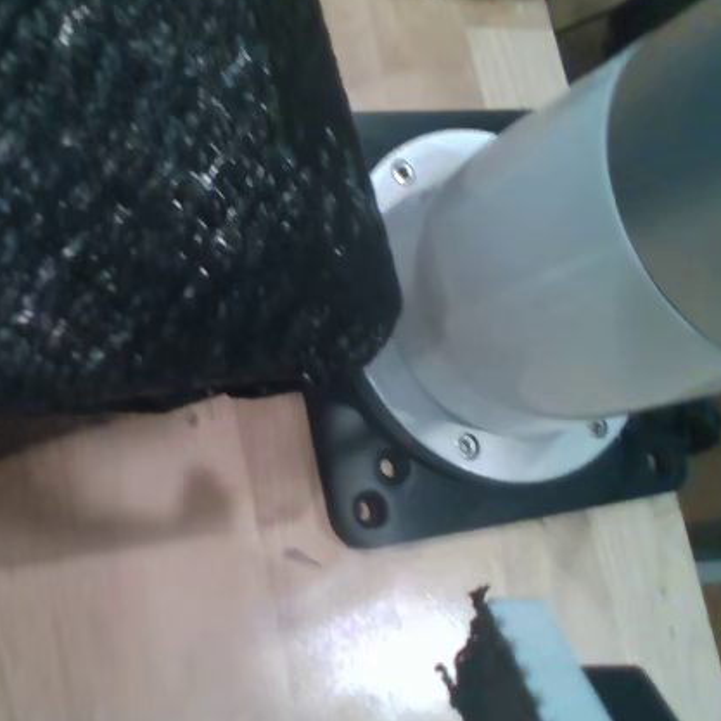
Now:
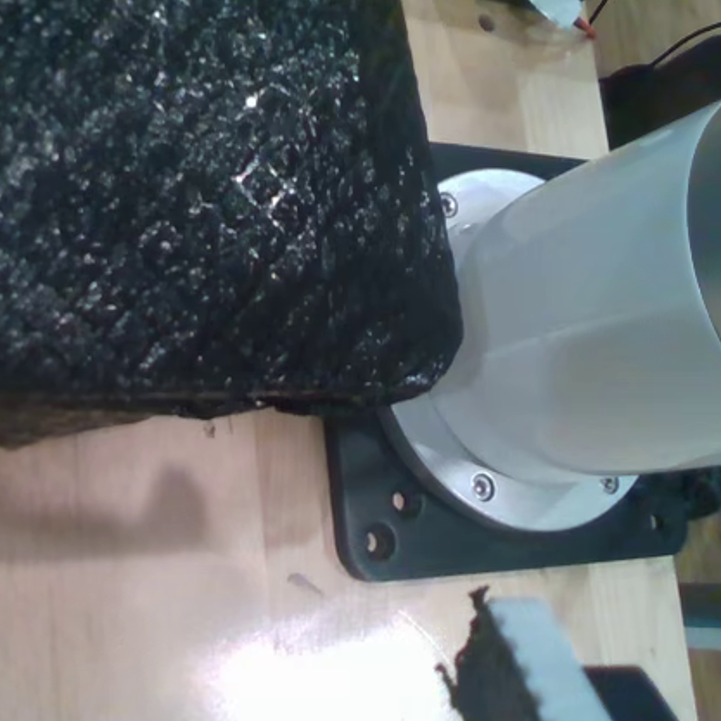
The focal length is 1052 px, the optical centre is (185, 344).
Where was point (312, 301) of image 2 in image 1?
[242, 289]
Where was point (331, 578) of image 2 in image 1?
[327, 550]
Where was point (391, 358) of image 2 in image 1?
[329, 335]
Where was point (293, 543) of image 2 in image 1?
[285, 520]
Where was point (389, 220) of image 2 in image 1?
[314, 202]
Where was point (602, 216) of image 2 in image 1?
[537, 169]
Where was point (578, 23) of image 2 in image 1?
out of view
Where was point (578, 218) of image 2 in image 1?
[517, 174]
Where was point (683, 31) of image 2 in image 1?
out of view
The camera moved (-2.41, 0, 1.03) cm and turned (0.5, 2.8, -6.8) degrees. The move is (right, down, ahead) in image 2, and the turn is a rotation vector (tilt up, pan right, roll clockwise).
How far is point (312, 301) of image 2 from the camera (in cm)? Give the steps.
In image 1: (242, 289)
Lens distortion: small
Without the rotation = (242, 289) rotated by (-0.5, -2.8, 6.8) degrees = (196, 302)
Shift in x = 196 − 312 = -116 px
Pixels from centre = 196 − 185 = 11 px
Depth = (focal length × move right − pixels from centre × move ahead) ÷ shift = (1052 × (-2.41) − 11 × 1.03) ÷ (-116) = (-2535.32 − 11.33) ÷ (-116) = -2546.65 ÷ (-116) = 22.0 cm
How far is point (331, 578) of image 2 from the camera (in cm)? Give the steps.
In image 1: (327, 550)
Lens distortion: small
Without the rotation = (327, 550) rotated by (-0.5, -2.8, 6.8) degrees = (249, 571)
Shift in x = 249 − 331 = -82 px
Pixels from centre = 249 − 185 = 64 px
Depth = (focal length × move right − pixels from centre × move ahead) ÷ shift = (1052 × (-2.41) − 64 × 1.03) ÷ (-82) = (-2535.32 − 65.92) ÷ (-82) = -2601.24 ÷ (-82) = 31.7 cm
